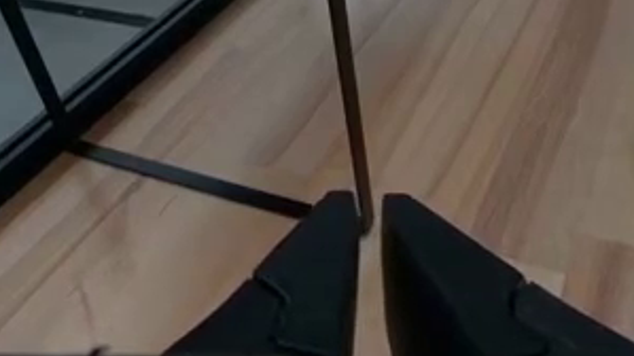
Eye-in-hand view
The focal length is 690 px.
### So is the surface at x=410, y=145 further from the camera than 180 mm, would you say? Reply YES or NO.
YES.

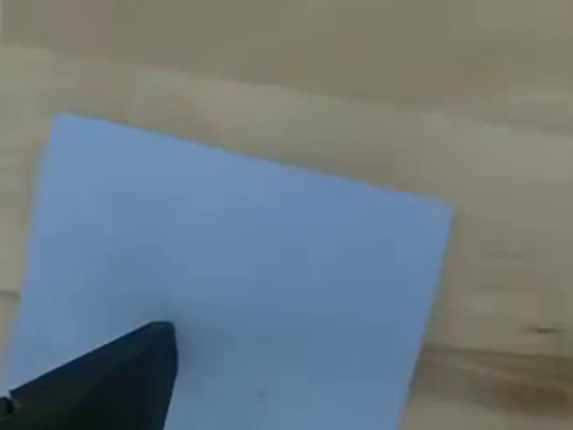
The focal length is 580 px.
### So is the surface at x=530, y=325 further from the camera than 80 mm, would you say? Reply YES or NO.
YES.

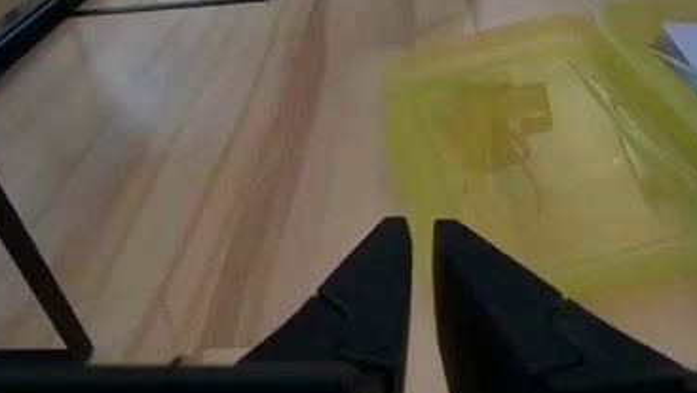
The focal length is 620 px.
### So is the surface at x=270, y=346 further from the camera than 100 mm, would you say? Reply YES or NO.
NO.

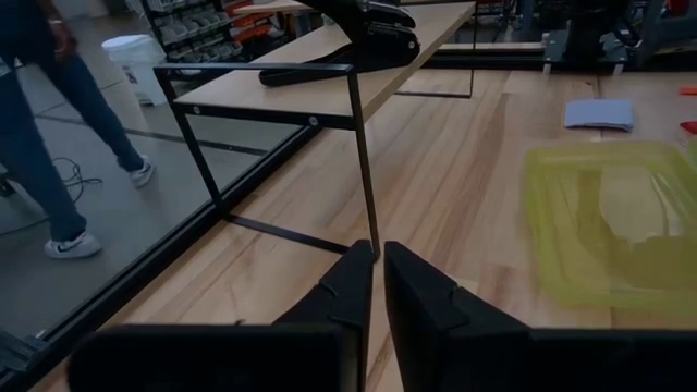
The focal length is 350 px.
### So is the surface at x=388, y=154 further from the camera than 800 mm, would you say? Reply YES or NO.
NO.

